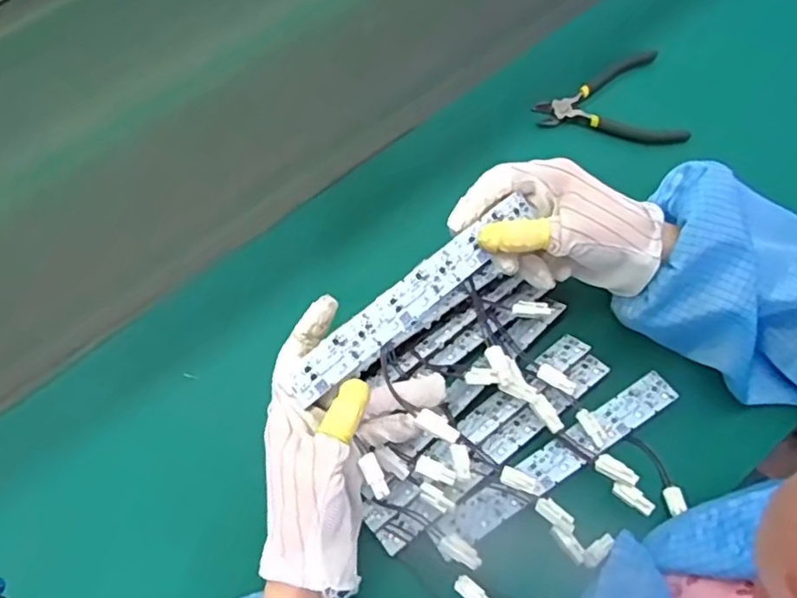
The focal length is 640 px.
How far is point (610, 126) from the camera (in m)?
0.539
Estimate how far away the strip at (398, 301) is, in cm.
38.9
